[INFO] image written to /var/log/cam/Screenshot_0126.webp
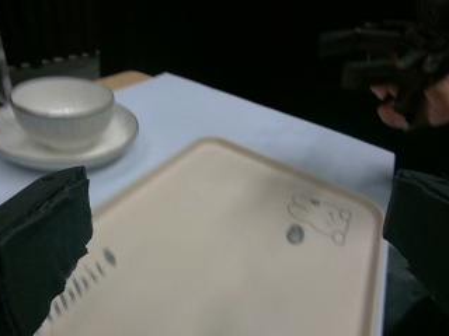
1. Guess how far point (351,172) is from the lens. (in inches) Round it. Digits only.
18
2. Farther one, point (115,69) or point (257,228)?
point (115,69)
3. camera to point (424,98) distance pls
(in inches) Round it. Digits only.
14
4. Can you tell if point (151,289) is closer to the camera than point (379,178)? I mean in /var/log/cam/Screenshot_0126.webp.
Yes.
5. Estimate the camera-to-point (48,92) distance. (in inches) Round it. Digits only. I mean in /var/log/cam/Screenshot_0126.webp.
15
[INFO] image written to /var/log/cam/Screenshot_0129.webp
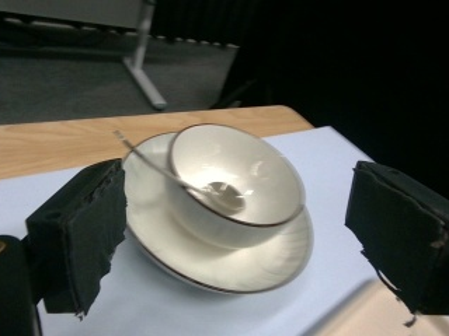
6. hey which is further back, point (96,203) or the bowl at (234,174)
bowl at (234,174)
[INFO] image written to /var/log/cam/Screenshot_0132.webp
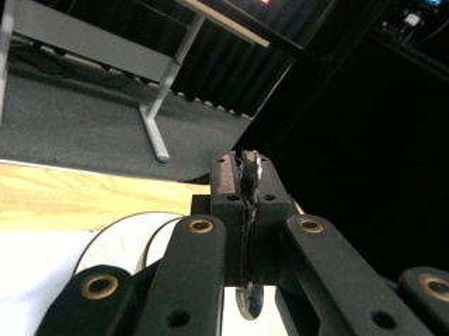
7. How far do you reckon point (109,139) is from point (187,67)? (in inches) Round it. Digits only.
38
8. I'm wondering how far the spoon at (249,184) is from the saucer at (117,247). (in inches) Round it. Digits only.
7
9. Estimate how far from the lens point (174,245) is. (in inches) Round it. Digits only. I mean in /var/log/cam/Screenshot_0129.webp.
9
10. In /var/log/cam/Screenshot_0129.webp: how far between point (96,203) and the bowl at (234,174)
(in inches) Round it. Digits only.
8
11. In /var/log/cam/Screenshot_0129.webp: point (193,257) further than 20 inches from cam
No.
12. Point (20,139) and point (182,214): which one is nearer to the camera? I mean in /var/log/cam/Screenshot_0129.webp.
point (182,214)
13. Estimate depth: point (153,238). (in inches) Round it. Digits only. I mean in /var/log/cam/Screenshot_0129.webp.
9
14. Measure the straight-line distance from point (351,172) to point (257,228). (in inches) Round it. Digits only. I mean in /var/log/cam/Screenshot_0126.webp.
8
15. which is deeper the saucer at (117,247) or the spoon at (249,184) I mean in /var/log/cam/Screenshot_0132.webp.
saucer
